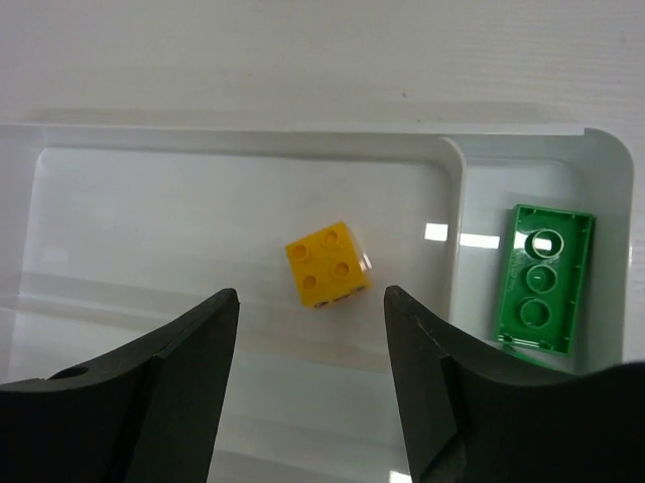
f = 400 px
In this image, the depth of pixel x=329, y=140 is roughly 193 millimeters.
Looking through the camera, pixel x=436, y=434 is about 83 millimeters away.
From the viewpoint of this photo, pixel x=21, y=219 is 248 millimeters away.
Comparing pixel x=606, y=283 with pixel x=229, y=399, the nearer to the camera is pixel x=606, y=283.
In the real scene, pixel x=436, y=434 and pixel x=329, y=140 are separated by 144 millimeters, point to point.
